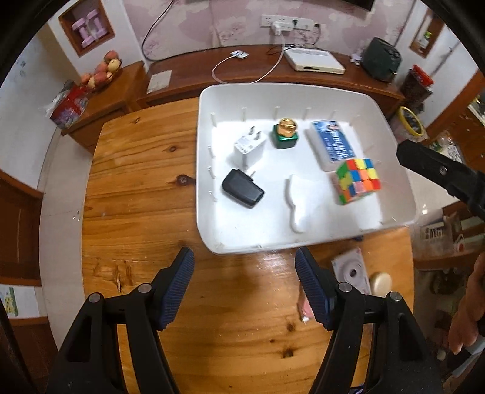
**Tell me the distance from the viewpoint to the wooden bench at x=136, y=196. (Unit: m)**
approximately 0.278 metres

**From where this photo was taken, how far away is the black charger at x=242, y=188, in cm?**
approximately 25.6 centimetres

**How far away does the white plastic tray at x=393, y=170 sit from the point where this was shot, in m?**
approximately 0.229 metres

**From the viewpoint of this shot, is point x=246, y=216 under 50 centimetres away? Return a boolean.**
true

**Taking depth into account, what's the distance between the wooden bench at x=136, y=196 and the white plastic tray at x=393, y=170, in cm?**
approximately 43.2 centimetres

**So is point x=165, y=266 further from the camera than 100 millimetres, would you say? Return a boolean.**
true

